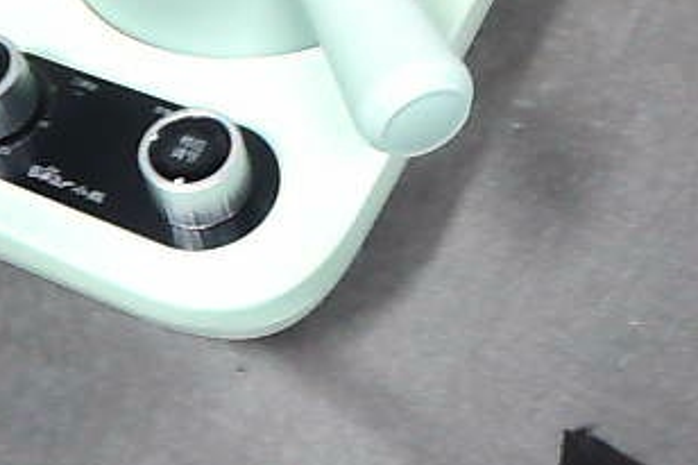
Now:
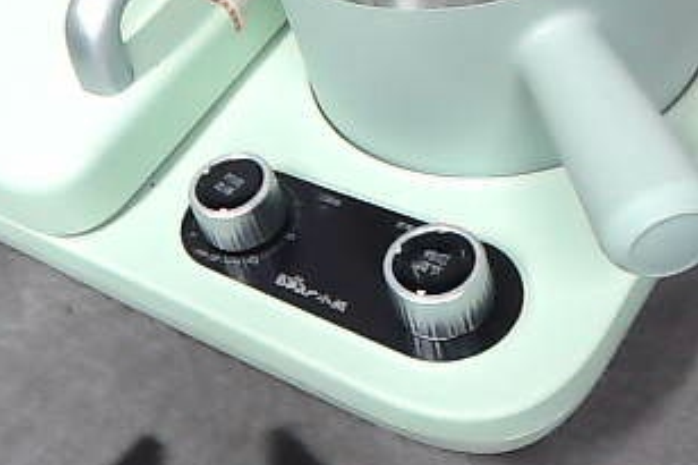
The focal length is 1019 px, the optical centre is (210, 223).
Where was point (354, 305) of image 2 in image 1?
[111, 195]
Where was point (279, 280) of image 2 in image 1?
[32, 171]
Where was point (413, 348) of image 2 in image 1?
[172, 238]
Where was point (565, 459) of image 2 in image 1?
[322, 338]
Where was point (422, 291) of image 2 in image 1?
[180, 179]
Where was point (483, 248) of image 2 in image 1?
[240, 132]
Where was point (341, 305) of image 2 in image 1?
[97, 196]
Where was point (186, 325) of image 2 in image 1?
out of view
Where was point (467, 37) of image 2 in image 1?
out of view
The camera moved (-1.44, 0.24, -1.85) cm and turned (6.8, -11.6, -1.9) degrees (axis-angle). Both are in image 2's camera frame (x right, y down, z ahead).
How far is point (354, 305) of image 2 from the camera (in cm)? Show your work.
Match in image 1: (111, 195)
Lens distortion: small
Corrected for the turn = (111, 195) rotated by (-6.8, 11.6, 1.9) degrees = (317, 317)
Shift in x = 317 - 354 = -37 px
Pixels from centre = 317 - 210 = 107 px
Depth = (focal length * move right - pixels from centre * move ahead) / shift = (1019 * (-1.44) - 107 * (-1.85)) / (-37) = (-1467.36 - (-197.95)) / (-37) = -1269.41 / (-37) = 34.3 cm
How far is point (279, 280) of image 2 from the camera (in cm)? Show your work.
Match in image 1: (32, 171)
Lens distortion: small
Corrected for the turn = (32, 171) rotated by (-6.8, 11.6, 1.9) degrees = (240, 290)
Shift in x = 240 - 279 = -39 px
Pixels from centre = 240 - 210 = 30 px
Depth = (focal length * move right - pixels from centre * move ahead) / shift = (1019 * (-1.44) - 30 * (-1.85)) / (-39) = (-1467.36 - (-55.5)) / (-39) = -1411.86 / (-39) = 36.2 cm
